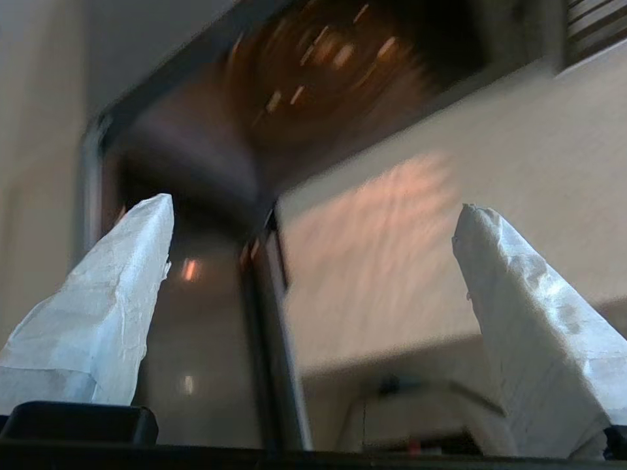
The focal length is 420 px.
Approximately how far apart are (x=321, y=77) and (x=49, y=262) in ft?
2.337

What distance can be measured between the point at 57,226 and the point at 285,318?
0.635 metres

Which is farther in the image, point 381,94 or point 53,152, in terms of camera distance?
point 53,152

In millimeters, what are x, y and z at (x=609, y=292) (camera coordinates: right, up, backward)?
(260, -51, -388)

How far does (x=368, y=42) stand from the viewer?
1.697ft

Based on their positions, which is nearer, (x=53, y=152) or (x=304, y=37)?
(x=304, y=37)

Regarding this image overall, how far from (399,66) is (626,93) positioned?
218 mm

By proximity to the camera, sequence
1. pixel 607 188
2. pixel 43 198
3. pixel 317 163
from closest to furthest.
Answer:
pixel 607 188 < pixel 317 163 < pixel 43 198

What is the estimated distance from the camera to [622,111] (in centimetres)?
41.0

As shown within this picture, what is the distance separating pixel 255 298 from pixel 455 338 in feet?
0.834

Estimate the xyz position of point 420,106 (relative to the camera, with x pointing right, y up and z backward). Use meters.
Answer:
(0.118, 0.145, -0.479)

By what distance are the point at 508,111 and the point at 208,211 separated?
353 millimetres

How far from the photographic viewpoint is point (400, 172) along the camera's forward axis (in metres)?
0.505

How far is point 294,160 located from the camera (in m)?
0.547

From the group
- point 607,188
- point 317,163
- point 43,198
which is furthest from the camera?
point 43,198

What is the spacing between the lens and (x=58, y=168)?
0.903 meters

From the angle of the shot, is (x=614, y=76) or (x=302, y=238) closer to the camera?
(x=614, y=76)

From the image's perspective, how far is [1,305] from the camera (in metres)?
0.934

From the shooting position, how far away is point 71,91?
0.802m

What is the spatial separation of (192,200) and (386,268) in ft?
0.773

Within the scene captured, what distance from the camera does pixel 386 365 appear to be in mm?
488

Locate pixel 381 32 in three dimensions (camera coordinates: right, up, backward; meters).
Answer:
(0.081, 0.244, -0.509)

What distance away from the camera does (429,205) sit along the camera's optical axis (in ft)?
1.577
